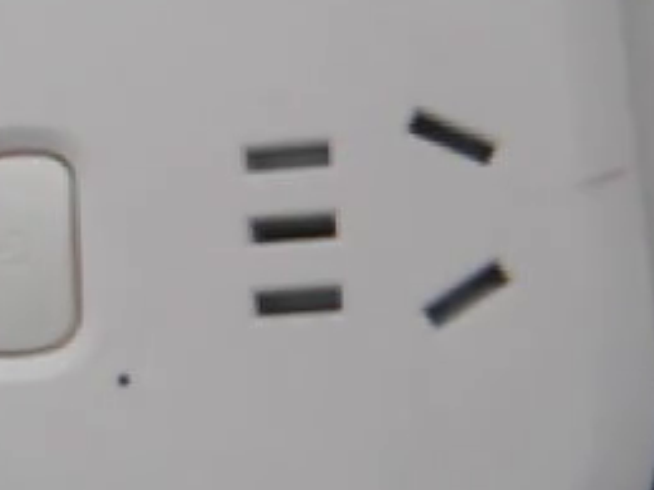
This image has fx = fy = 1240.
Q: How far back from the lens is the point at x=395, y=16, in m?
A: around 0.105 meters
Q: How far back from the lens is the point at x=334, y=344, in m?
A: around 0.102 meters
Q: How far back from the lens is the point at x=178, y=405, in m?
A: around 0.102 meters
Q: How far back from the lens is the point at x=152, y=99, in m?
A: around 0.105 meters
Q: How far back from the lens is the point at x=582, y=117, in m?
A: around 0.104 meters
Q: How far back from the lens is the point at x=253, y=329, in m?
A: around 0.102 meters
